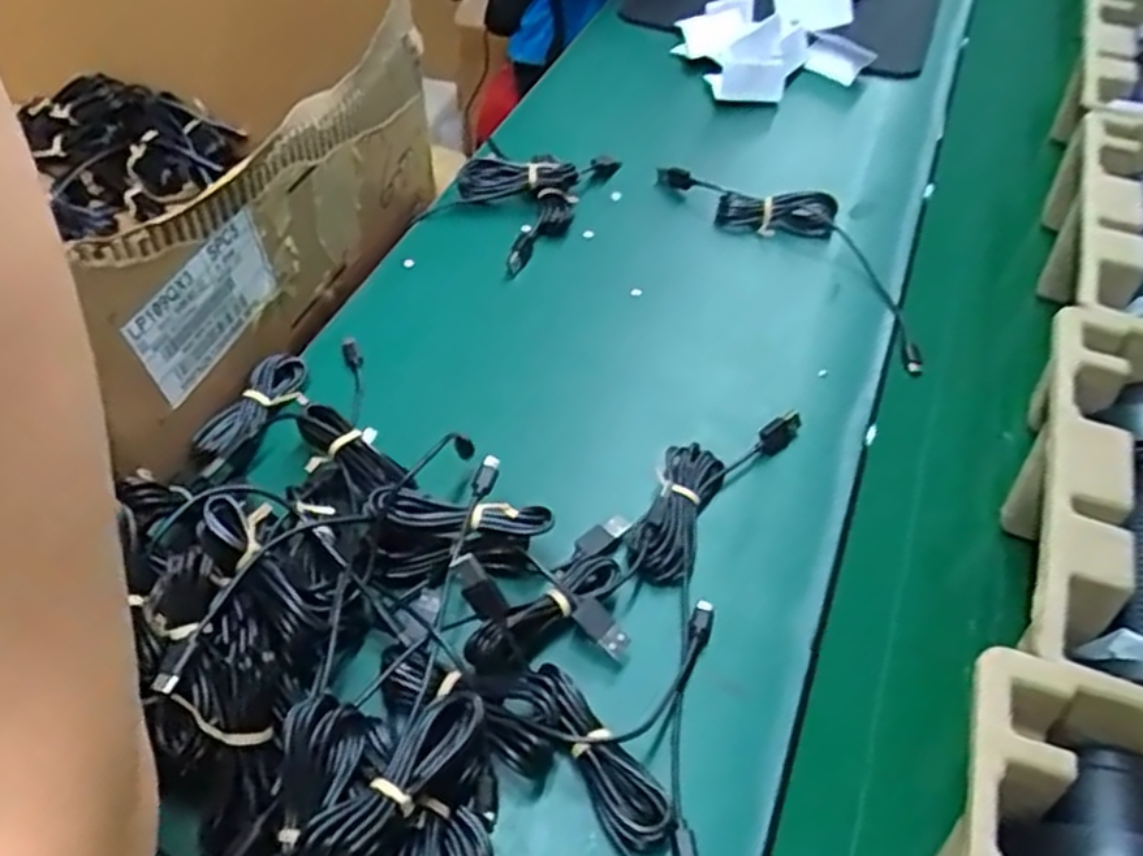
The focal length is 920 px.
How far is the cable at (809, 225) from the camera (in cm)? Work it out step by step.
Endpoints: (658, 168), (922, 370)
Physical size ≈ 24.5 cm
Size in the image = √((922 - 658)² + (370 - 168)²) = 332 px
Depth = focal length · physical size / size in the image = 920 · 24.5 / 332 = 67.9 cm
